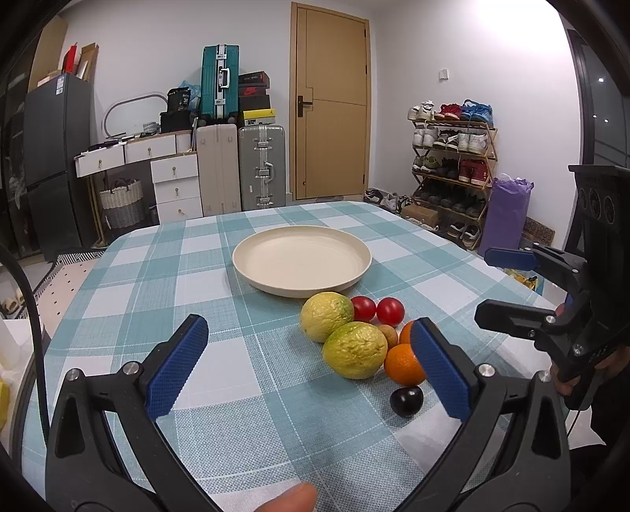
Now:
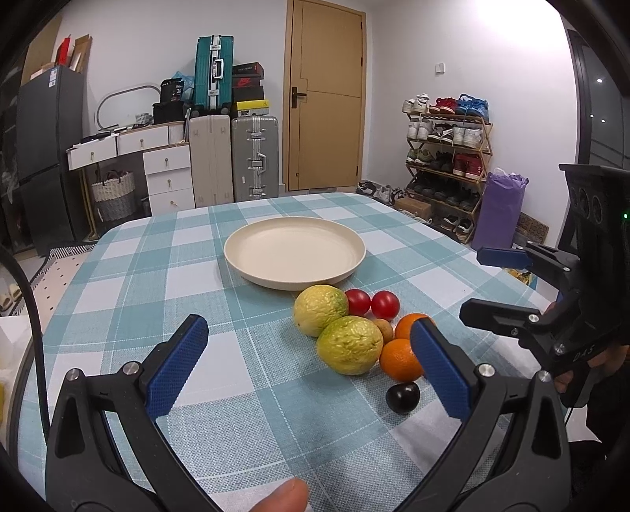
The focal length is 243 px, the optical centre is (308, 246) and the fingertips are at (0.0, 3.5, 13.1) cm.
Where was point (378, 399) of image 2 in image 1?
[383, 403]
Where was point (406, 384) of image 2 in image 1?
[410, 388]
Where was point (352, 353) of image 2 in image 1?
[357, 358]
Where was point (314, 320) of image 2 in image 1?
[320, 327]
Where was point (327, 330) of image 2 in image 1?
[332, 336]
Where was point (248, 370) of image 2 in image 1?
[256, 374]
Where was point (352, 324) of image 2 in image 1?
[357, 329]
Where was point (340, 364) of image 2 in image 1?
[345, 368]
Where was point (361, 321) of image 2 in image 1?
[366, 326]
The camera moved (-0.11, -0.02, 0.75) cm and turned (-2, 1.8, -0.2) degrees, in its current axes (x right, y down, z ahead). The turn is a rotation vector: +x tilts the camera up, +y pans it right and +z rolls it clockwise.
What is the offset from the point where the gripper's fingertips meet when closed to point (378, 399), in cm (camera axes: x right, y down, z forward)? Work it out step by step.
In image 1: (383, 403)
Lens distortion: too large to triangulate
Depth by eye ≈ 17.4 cm
Right of the camera ≈ 6.1 cm
Down from the camera ≈ 13.3 cm
Offset = (right, down, depth) − fingertips = (6.1, 13.3, 17.4) − (0.0, 3.5, 13.1) = (6.1, 9.8, 4.3) cm
Between the fingers? no
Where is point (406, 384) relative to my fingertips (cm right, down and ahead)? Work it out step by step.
In image 1: (410, 388)
Lens distortion: too large to triangulate
Depth by eye ≈ 16.1 cm
Right of the camera ≈ 7.9 cm
Down from the camera ≈ 11.1 cm
Offset = (right, down, depth) − fingertips = (7.9, 11.1, 16.1) − (0.0, 3.5, 13.1) = (7.9, 7.6, 3.0) cm
Between the fingers? no
